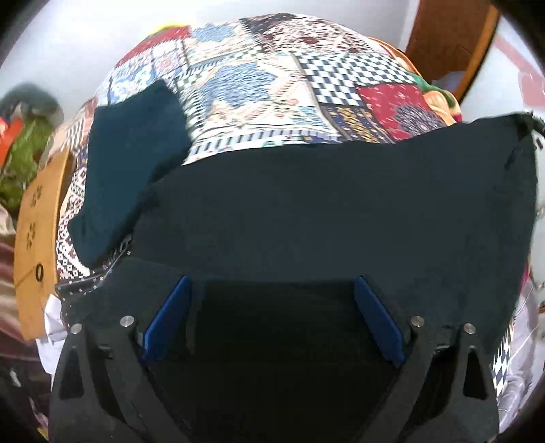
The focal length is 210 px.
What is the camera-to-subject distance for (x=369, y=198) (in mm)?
143

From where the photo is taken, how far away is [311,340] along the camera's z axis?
98 mm

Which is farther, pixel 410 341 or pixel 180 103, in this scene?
pixel 180 103

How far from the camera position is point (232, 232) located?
134 millimetres

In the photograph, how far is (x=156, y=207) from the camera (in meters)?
0.15

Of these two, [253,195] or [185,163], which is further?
[185,163]

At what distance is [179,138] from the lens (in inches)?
7.91

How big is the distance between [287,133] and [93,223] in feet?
0.96

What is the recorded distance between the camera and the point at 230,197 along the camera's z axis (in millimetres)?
144

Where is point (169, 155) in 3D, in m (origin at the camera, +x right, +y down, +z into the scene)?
(-0.110, -0.070, 0.196)

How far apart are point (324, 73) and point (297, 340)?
1.162 feet

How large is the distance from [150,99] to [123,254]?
0.29 meters

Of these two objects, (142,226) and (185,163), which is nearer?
(142,226)

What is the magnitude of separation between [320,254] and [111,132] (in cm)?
41.0

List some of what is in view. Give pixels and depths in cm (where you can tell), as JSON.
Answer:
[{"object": "patchwork bedspread", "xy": [273, 85], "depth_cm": 24.2}, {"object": "wooden board", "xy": [37, 239]}]

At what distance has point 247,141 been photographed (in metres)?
0.18

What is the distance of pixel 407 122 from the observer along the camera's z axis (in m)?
0.27

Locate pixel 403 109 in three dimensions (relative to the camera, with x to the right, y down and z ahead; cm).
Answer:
(22.6, -19.4, 27.5)
